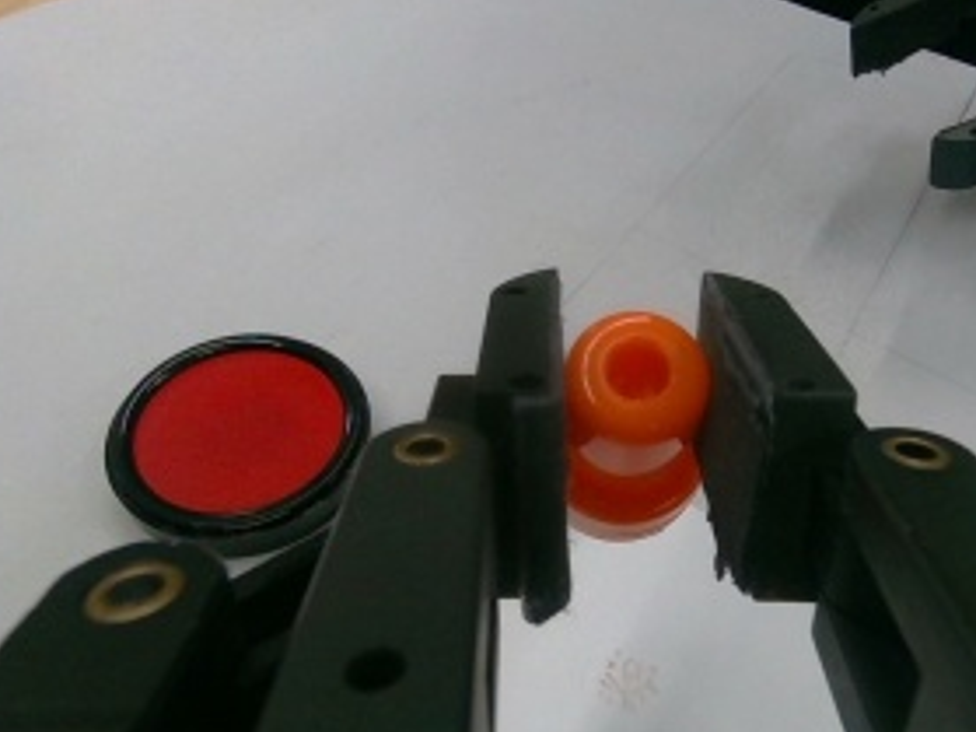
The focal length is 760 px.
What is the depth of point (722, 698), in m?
0.188
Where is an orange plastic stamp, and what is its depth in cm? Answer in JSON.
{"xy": [634, 362], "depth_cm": 10.4}
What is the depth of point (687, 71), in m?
0.382
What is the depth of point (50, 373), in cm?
22.5
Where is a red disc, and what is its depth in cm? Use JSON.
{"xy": [239, 436], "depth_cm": 20.5}
